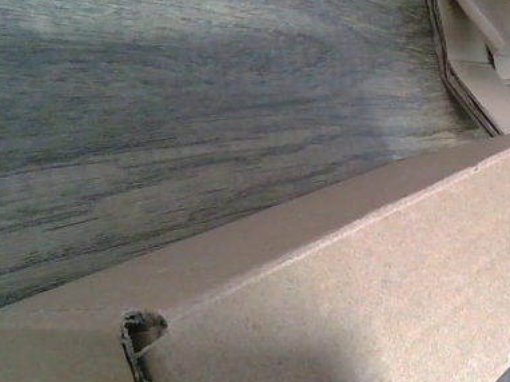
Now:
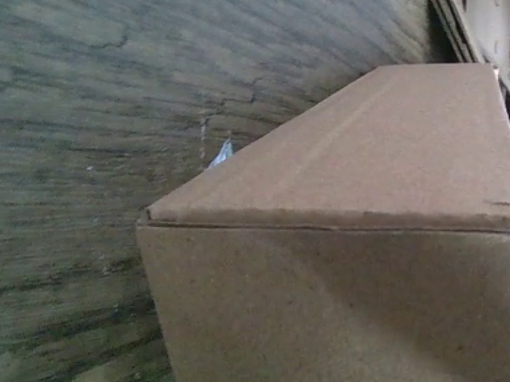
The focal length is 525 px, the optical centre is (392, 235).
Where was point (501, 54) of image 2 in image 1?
out of view
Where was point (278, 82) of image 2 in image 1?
hidden
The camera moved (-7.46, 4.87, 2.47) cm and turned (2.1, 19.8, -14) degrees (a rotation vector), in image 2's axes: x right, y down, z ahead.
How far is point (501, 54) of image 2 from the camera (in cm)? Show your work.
Match in image 1: out of view, so can't triangulate
Depth by eye ≈ 44.6 cm
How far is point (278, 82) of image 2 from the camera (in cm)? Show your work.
Match in image 1: hidden, so can't triangulate
Depth by eye ≈ 16.0 cm
